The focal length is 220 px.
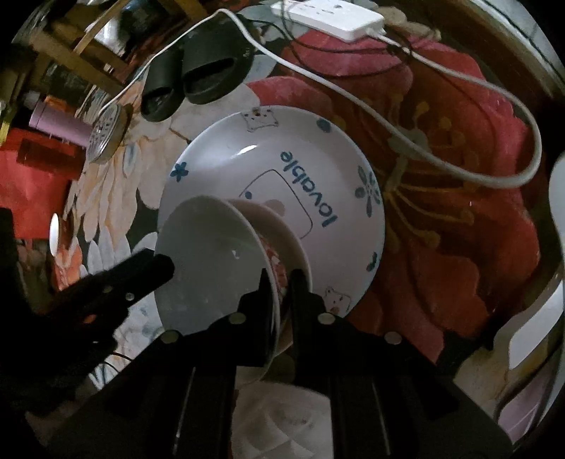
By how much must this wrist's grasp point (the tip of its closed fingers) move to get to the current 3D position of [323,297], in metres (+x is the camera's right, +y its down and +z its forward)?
(0.031, 0.015, 0.017)

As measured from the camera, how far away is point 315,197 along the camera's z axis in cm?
16.4

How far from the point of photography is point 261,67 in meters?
0.240

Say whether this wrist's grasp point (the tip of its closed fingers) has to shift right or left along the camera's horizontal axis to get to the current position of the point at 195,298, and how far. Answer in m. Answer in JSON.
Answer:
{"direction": "left", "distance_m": 0.061}

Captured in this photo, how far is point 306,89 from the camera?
0.216m

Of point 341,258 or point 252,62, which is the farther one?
point 252,62

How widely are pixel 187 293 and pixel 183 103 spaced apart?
0.943 feet

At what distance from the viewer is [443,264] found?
0.152m

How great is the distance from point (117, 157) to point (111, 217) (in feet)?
0.393

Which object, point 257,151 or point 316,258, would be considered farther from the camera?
point 257,151

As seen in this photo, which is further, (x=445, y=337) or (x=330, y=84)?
(x=330, y=84)

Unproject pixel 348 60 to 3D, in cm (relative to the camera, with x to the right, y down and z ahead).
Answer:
(8.7, -20.8, 20.6)

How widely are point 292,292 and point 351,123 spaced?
18.0cm

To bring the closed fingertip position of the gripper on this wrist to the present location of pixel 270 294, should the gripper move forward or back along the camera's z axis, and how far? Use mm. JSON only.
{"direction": "back", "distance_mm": 35}

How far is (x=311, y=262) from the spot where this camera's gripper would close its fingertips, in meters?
0.039

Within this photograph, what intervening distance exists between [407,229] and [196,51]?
13.93 inches

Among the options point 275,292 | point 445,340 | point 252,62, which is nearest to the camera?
point 275,292

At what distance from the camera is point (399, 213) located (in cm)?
17.1

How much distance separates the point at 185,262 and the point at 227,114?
0.639 ft

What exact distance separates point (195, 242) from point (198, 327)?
61 millimetres

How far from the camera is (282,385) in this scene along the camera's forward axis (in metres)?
0.156

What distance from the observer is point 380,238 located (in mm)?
120

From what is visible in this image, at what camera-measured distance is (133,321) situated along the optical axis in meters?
0.256

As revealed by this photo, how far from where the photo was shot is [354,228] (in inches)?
5.72

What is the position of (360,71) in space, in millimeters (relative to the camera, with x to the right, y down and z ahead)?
(98, -186, 199)

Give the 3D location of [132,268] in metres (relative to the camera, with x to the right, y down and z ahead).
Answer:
(-0.106, 0.031, 0.129)

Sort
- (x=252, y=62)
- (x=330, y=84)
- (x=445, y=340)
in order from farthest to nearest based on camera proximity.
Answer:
(x=252, y=62), (x=330, y=84), (x=445, y=340)
